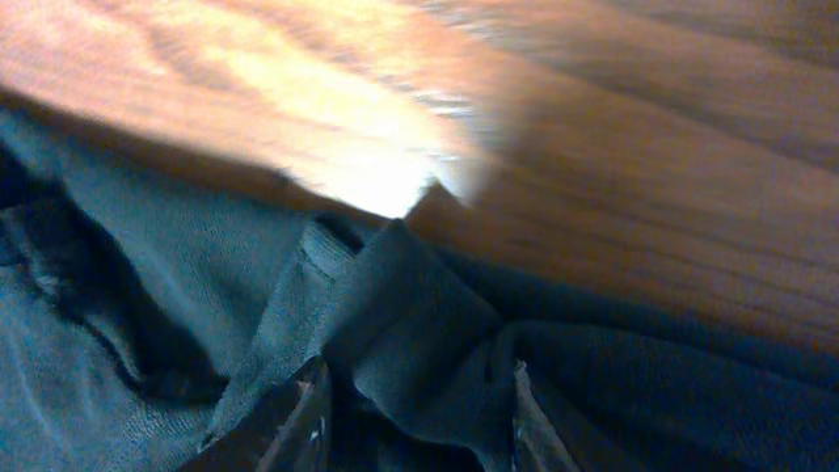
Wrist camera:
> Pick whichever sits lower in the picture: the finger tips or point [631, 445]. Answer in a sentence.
In the picture, point [631, 445] appears lower than the finger tips.
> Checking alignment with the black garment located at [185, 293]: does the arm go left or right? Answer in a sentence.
For alignment with the black garment located at [185, 293], the direction of travel is left.
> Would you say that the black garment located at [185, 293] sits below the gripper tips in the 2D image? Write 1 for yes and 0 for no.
0.
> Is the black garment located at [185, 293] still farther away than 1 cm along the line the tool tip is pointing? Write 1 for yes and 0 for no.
1
